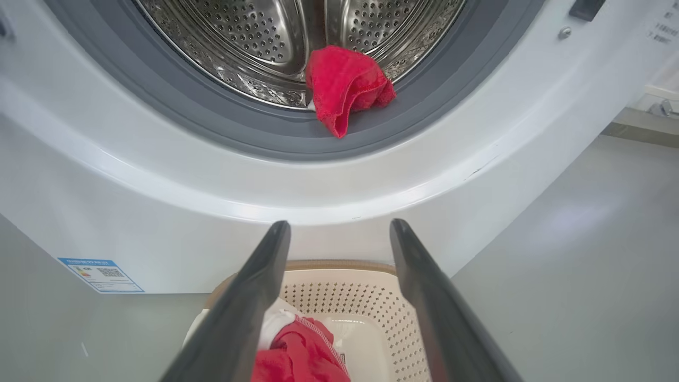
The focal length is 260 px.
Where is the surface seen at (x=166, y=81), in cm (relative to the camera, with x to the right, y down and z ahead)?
(-12.2, -7.3, 17.6)

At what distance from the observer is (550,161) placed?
25.5cm

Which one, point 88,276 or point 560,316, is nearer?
point 88,276

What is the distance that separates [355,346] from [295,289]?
0.134 m

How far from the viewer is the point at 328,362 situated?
24.3cm

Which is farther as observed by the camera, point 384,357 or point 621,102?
point 384,357

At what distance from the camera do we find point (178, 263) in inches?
12.37

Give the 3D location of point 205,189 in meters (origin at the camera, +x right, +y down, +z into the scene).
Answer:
(-0.130, 0.004, 0.246)

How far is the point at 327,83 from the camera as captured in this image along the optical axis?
0.785 feet

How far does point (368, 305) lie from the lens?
40.9cm

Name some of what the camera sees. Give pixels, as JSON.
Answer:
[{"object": "perforated steel drum", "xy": [254, 36]}]

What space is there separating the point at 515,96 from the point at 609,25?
0.076 m

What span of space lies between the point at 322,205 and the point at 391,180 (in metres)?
0.079

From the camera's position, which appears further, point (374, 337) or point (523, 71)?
point (374, 337)

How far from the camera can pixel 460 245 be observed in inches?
14.60

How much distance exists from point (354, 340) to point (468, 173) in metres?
0.307

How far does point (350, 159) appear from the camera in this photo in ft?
0.816

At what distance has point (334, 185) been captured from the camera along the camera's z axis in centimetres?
26.8
